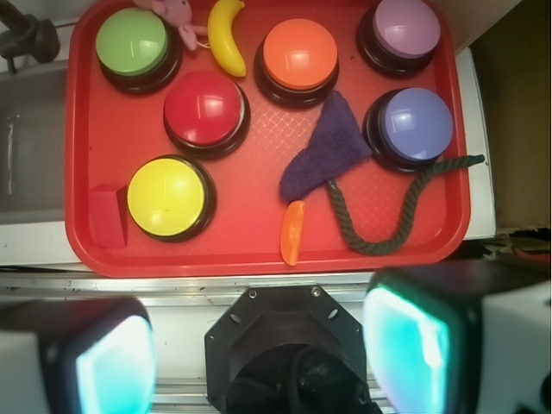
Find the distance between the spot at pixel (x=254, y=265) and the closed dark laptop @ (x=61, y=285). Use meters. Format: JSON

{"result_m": null}

Range to the spot at pixel (x=469, y=173)? Use meters. Format: JSON

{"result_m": 0.301}

Locate the orange slice and estimate the distance from the camera (meters). Format: JSON

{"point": [291, 233], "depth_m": 0.270}

Estimate, in the real 3D scene, the distance from the spot at pixel (x=271, y=152) to the spot at pixel (x=235, y=194). Use meters. Format: JSON

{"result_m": 0.056}

Tell me the distance from the camera to the orange button @ (x=301, y=53). Use meters. Format: JSON

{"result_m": 0.258}

